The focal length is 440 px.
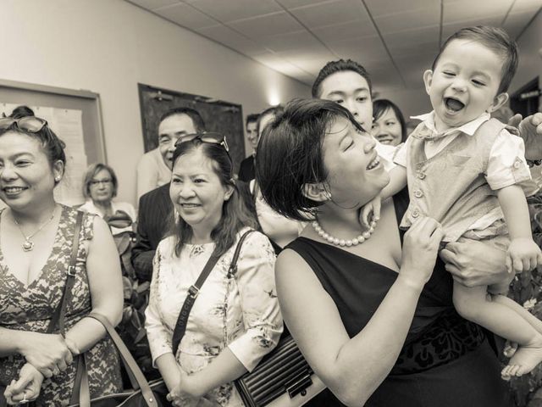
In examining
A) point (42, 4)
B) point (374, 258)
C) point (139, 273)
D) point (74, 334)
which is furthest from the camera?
point (42, 4)

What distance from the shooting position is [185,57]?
5.73 m

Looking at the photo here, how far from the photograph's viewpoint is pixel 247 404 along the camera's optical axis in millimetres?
1453

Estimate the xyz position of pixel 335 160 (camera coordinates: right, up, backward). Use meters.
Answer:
(0.16, 0.11, -1.10)

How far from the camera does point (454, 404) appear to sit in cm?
106

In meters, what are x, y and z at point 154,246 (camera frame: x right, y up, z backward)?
(-0.61, -0.22, -2.28)

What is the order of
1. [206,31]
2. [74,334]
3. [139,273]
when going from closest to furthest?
[74,334] < [139,273] < [206,31]

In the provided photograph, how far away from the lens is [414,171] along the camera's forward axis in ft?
4.14

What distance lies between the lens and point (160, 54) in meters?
5.21

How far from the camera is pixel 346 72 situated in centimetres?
201

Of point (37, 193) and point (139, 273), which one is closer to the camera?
point (37, 193)

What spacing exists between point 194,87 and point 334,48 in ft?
9.27

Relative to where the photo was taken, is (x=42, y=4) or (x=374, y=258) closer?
(x=374, y=258)

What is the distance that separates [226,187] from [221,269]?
1.29 ft

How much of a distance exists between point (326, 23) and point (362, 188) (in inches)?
216

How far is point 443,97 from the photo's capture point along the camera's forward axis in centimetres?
127

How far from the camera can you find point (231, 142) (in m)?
6.89

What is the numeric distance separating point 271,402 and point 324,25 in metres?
5.69

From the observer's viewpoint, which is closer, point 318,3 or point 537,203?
point 537,203

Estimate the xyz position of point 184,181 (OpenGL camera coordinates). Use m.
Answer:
(-0.35, 0.09, -1.76)

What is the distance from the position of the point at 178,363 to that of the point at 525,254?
119 centimetres

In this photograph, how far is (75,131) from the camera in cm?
398

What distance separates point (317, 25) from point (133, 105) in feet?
9.54
